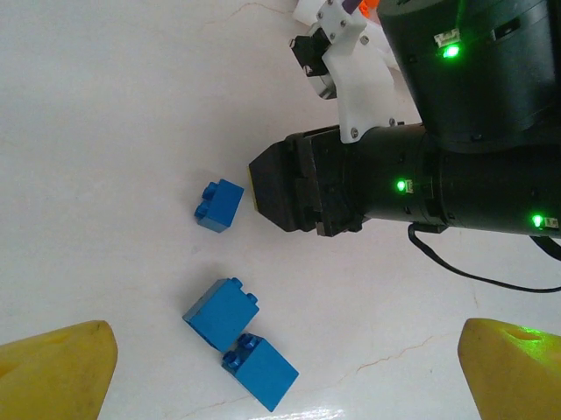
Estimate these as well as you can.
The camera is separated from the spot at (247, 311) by 24 centimetres.
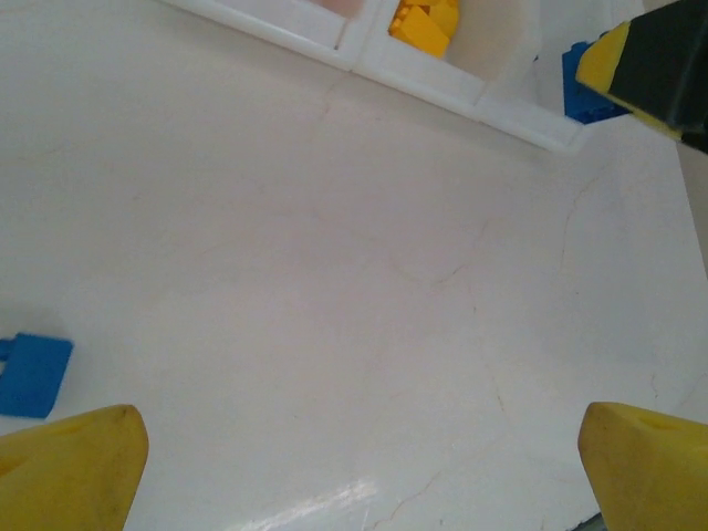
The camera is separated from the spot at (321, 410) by 26 centimetres.
